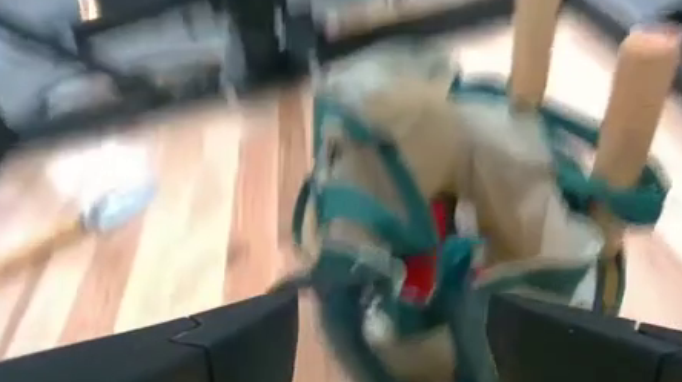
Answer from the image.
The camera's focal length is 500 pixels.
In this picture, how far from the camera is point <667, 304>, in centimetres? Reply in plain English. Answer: Relative to the camera, point <667, 304> sits at a depth of 29.0 cm.
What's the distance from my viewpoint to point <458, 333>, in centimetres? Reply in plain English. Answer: The distance from the camera to point <458, 333> is 16.0 cm.
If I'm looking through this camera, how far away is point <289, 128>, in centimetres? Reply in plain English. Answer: Point <289, 128> is at a depth of 55.0 cm.
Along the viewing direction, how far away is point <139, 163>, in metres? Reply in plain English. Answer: In this image, the depth of point <139, 163> is roughly 0.566 m.
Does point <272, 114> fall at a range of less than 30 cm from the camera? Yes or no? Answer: No.
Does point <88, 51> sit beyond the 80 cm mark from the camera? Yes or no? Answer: No.
